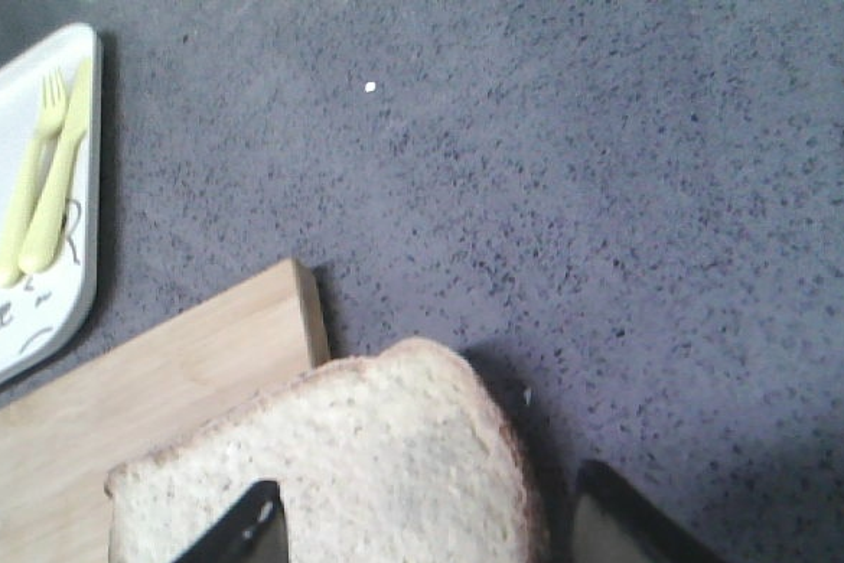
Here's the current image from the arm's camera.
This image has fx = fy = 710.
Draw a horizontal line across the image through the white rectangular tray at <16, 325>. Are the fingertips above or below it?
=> Below
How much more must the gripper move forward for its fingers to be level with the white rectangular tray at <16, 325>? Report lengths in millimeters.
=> 249 millimeters
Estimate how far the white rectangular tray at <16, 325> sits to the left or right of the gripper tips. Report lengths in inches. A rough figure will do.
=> Left: 8 inches
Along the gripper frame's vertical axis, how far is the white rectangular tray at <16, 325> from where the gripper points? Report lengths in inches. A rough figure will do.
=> Down: 2 inches
